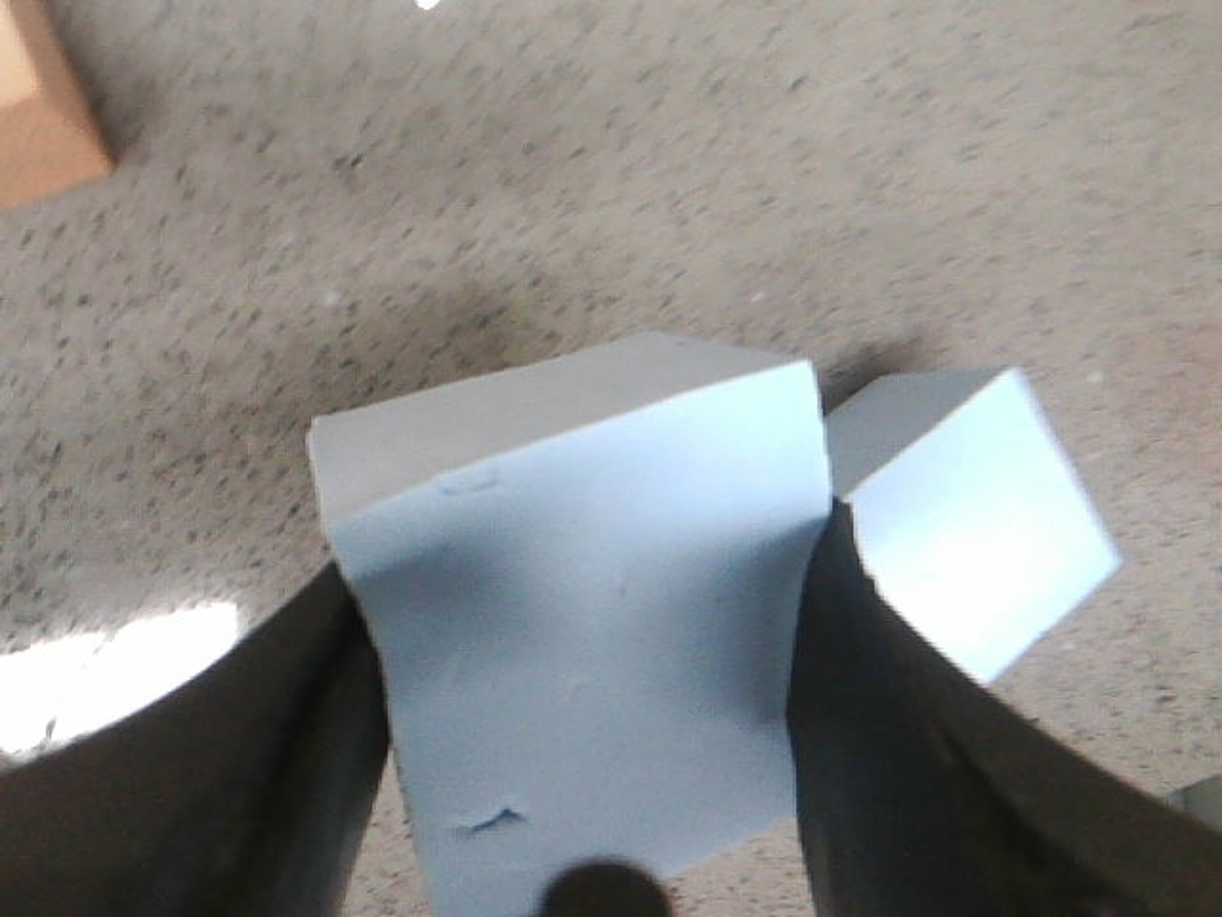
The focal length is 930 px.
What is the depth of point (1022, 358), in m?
0.299
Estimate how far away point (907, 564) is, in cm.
21.9
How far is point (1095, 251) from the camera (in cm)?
30.6
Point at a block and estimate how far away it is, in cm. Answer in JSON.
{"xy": [575, 535], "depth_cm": 10.8}
